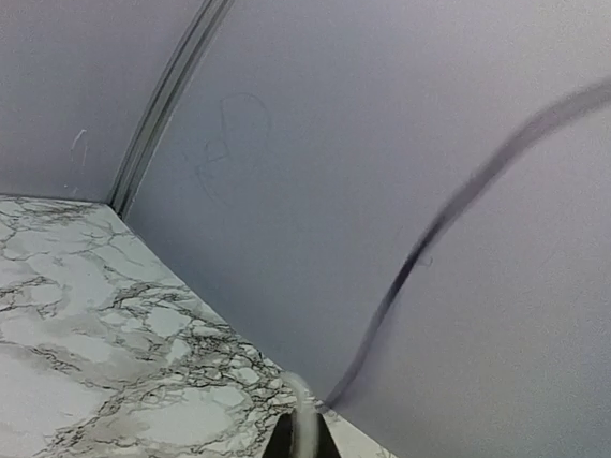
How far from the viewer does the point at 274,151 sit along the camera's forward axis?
0.448 meters

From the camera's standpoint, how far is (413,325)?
0.372 meters

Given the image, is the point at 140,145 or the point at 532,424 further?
the point at 140,145

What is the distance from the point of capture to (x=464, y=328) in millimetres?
349

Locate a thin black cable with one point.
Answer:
(420, 249)

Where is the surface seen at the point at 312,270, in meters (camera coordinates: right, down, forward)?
(0.008, 0.049, 0.422)

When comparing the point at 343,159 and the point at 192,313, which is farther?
the point at 343,159

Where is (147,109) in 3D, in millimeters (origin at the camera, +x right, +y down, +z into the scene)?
(-246, -188, 511)

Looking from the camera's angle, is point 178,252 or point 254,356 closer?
point 254,356

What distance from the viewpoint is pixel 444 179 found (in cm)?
36.3

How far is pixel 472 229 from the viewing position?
34.9 cm

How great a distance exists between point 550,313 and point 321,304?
0.259 m

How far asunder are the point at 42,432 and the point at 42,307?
0.126 meters

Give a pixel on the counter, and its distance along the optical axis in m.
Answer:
(56, 340), 0.227 m

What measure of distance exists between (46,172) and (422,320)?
527 millimetres

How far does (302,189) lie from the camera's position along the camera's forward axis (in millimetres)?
431

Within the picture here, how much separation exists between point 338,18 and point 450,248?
31.7cm

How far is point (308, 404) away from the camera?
0.332 m

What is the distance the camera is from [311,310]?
1.383ft
